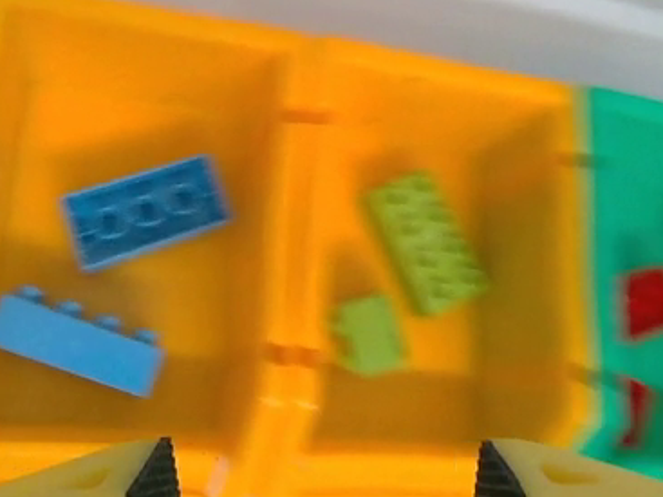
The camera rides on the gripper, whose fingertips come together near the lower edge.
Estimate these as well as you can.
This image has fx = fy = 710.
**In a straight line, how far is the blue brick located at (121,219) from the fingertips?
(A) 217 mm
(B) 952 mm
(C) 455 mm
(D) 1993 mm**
(A) 217 mm

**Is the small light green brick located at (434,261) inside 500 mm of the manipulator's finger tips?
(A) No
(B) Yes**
(B) Yes

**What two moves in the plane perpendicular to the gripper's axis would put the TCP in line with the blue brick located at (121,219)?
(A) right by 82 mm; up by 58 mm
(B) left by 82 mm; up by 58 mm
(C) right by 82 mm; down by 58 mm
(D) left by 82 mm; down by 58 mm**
(D) left by 82 mm; down by 58 mm

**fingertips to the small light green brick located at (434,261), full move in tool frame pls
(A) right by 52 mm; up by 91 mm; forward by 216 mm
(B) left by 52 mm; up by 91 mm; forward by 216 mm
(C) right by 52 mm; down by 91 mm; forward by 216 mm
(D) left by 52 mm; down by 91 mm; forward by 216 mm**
(C) right by 52 mm; down by 91 mm; forward by 216 mm

